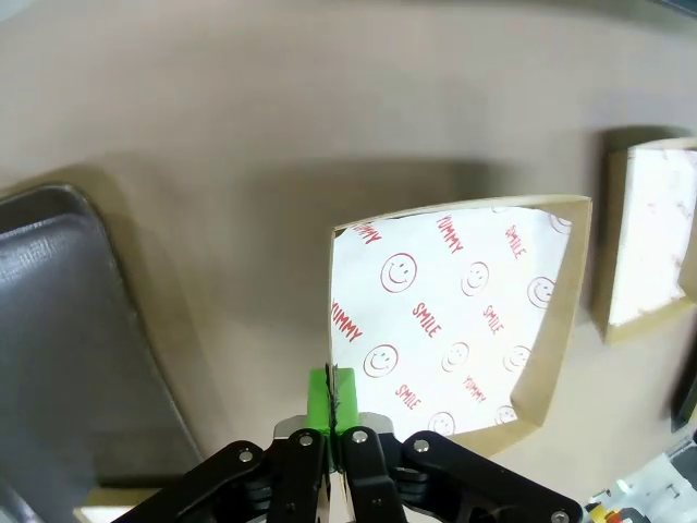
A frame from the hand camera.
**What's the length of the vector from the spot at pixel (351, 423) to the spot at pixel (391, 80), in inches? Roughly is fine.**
6

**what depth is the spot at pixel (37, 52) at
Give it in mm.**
142

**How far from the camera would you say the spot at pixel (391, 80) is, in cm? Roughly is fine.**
18

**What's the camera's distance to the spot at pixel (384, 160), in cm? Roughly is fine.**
20

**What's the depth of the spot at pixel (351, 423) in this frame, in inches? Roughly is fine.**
4

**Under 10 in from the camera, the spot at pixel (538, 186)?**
Yep

